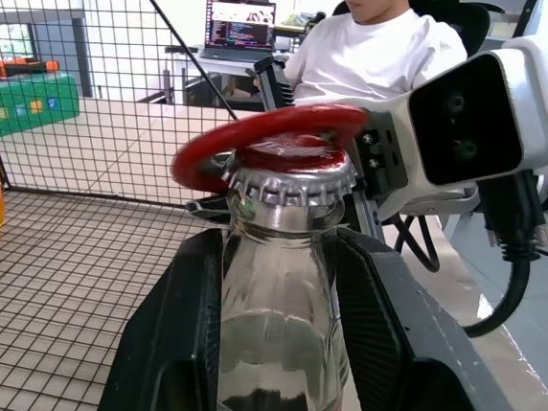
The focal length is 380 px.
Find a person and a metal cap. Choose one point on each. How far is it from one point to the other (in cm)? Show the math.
Person: at (366, 51), depth ≈ 97.9 cm
Metal cap: at (291, 183), depth ≈ 7.5 cm
Gap across the image ≈ 51.6 cm
Depth gap = 97.9 - 7.5 = 90.4 cm
Straight-line distance = √(gap across the image² + depth gap²) = √(51.6² + 90.4²) = 104.1 cm
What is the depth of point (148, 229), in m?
0.372
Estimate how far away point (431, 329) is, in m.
0.061
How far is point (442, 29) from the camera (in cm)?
95.3
